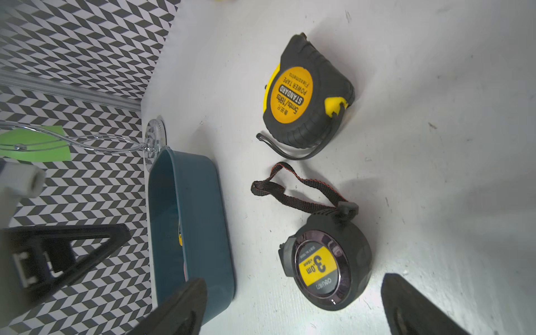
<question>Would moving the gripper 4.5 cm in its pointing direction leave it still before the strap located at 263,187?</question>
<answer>yes</answer>
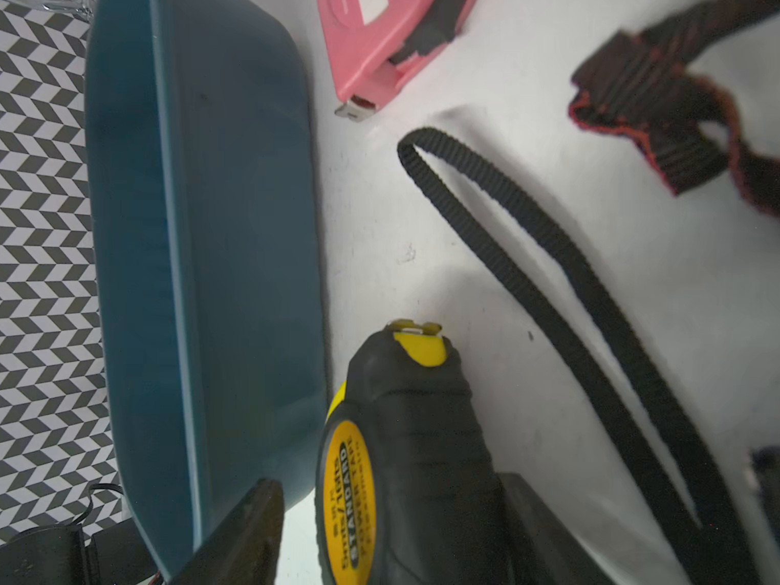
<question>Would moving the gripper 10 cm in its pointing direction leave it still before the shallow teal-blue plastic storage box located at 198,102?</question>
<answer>no</answer>
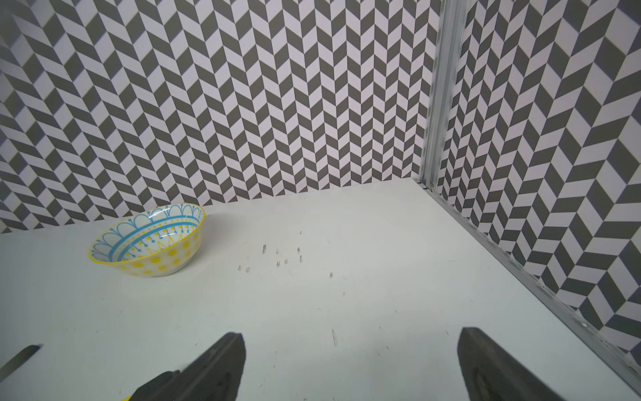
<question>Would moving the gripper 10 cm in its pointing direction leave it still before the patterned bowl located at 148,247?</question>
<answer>yes</answer>
